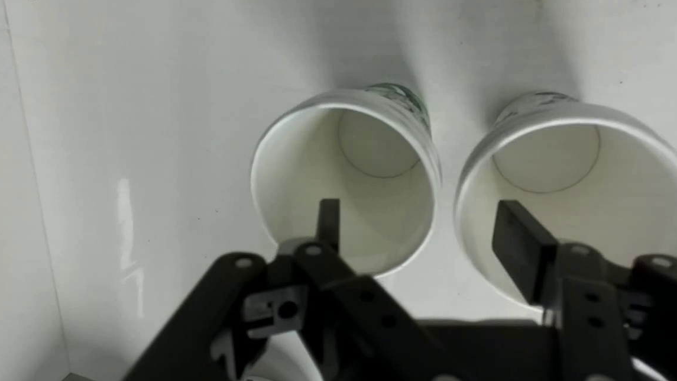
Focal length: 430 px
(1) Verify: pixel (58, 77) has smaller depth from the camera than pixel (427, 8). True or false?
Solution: False
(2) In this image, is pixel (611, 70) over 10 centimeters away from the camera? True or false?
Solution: True
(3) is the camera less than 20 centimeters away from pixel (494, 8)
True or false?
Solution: False
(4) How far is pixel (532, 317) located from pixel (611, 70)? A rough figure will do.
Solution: Roughly 19 centimeters
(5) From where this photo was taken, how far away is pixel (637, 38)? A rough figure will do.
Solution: Roughly 26 centimeters
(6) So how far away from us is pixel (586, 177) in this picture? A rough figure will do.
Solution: Roughly 29 centimeters
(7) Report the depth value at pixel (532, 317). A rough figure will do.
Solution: Roughly 34 centimeters
